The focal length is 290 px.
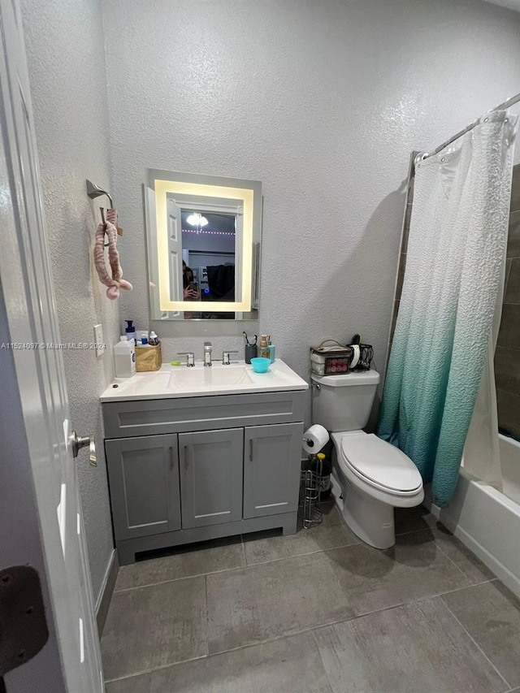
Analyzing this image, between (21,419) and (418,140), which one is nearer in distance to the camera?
(21,419)

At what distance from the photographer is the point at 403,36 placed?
5.30 feet

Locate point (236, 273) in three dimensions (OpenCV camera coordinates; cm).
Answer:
(-14, -43, 168)

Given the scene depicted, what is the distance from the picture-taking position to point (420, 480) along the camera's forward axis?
1343mm

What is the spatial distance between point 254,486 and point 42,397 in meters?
1.26

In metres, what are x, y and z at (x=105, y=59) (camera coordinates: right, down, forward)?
(-0.72, -1.34, 1.33)

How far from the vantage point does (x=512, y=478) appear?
175 cm

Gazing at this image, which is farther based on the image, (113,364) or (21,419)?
(113,364)

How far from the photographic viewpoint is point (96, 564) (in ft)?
3.64

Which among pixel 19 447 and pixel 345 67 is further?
pixel 345 67

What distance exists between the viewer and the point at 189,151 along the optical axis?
149 centimetres

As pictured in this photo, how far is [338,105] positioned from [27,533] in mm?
2149

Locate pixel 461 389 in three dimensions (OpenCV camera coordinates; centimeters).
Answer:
(96, 21, 137)

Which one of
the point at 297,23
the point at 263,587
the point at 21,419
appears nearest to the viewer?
the point at 21,419

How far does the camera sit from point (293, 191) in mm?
1652

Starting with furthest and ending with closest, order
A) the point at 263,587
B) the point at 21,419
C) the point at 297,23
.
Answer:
the point at 297,23 → the point at 263,587 → the point at 21,419

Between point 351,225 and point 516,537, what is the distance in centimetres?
177

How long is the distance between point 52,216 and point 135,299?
768 millimetres

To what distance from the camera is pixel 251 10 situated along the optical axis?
1440 millimetres

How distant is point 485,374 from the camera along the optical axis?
55.1 inches

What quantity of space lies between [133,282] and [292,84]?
1.38 meters

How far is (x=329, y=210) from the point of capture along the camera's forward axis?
1.71 m

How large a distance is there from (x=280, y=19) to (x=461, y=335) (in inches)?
73.1
